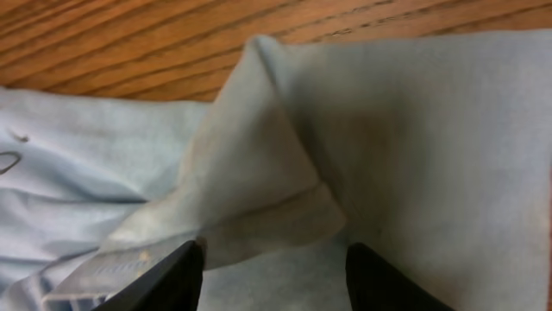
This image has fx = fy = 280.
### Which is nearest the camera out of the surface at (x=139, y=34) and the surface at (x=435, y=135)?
The surface at (x=435, y=135).

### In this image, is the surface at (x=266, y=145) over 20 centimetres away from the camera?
No.

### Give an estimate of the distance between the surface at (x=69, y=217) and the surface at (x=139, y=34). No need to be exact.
9 centimetres.

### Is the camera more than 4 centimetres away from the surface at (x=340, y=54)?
Yes.

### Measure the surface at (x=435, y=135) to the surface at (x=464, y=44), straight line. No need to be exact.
3 centimetres.

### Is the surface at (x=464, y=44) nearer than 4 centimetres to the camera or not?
No.

